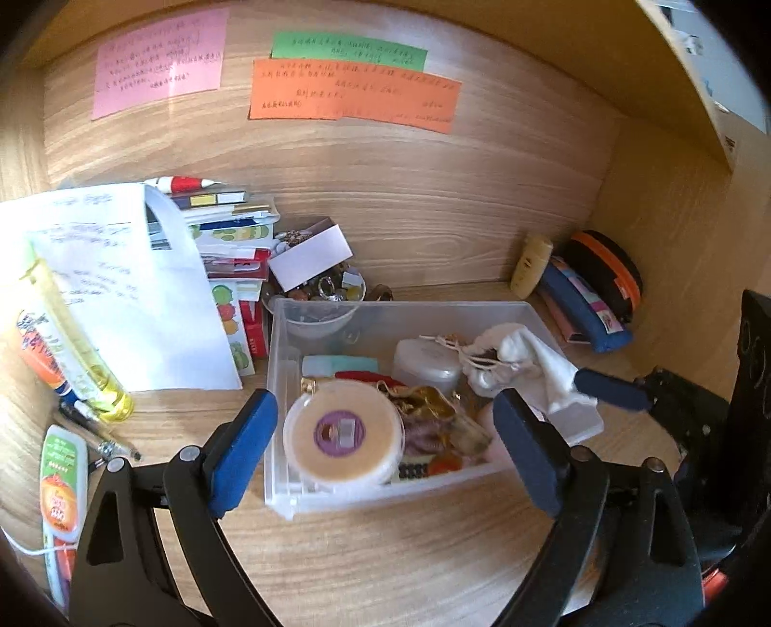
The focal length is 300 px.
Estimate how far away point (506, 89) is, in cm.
24.6
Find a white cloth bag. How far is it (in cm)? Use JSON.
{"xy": [511, 357], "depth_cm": 20.4}
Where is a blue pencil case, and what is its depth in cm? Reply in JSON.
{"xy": [583, 309], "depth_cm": 34.1}
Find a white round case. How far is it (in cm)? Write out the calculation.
Position in the image: (427, 362)
Edge pixels: (393, 355), (462, 373)
Size in the image = √((462 - 393)² + (373 - 355)²) = 71 px
Physical size ≈ 6.1 cm
Depth = focal length × physical size / size in the image = 300 × 6.1 / 71 = 25.8 cm
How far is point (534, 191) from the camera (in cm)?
35.8
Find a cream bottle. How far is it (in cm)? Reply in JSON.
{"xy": [530, 265], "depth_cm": 39.5}
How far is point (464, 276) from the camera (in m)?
0.430
